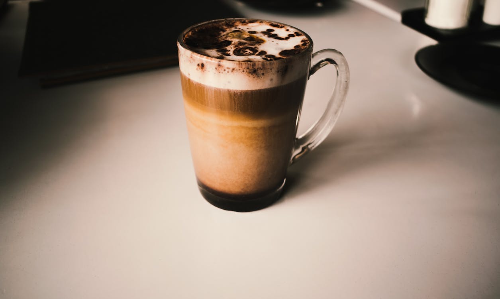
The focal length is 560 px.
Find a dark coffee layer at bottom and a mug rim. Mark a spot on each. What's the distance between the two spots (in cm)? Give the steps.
Dark coffee layer at bottom: at (241, 199), depth ≈ 35.8 cm
Mug rim: at (227, 60), depth ≈ 30.2 cm
Difference across the image ≈ 8.0 cm
Depth difference = 35.8 - 30.2 = 5.6 cm
Total distance = √(difference across the image² + depth difference²) = √(8.0² + 5.6²) = 9.8 cm
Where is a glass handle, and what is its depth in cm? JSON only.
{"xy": [331, 106], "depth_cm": 37.6}
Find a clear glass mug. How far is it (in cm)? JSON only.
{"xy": [250, 111], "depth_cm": 31.8}
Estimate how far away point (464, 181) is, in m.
0.393
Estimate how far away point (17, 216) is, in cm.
35.5
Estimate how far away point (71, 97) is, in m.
0.499
